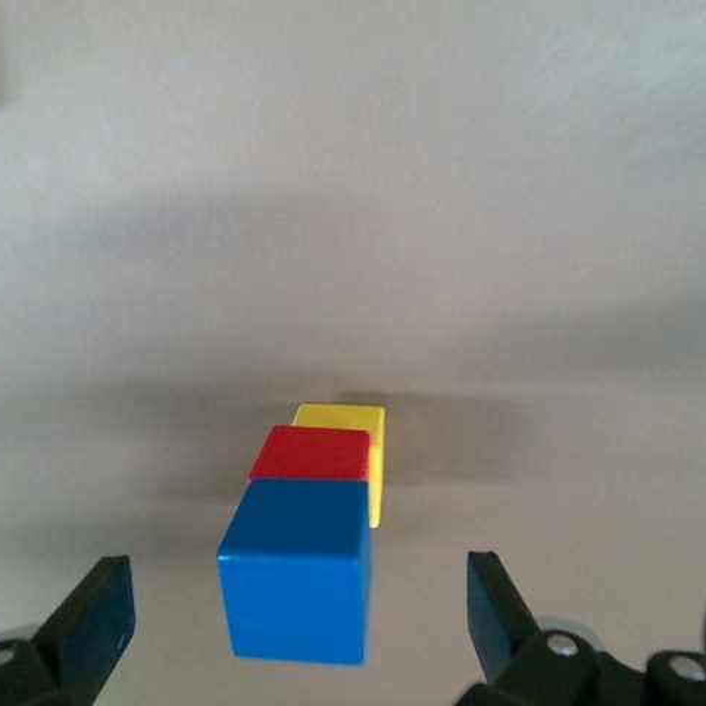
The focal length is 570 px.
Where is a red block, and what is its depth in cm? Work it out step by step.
Location: (312, 453)
Edges: (261, 452), (368, 454)
Span in the image = √((368 − 261)² + (454 − 452)²) = 107 px
Physical span ≈ 4.9 cm
Distance = focal length × physical span / span in the image = 570 × 4.9 / 107 = 26.1 cm
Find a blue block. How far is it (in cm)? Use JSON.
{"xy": [299, 574], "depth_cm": 19.2}
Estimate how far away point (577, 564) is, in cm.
35.3
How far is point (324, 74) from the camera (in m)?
0.272
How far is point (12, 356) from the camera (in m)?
0.350
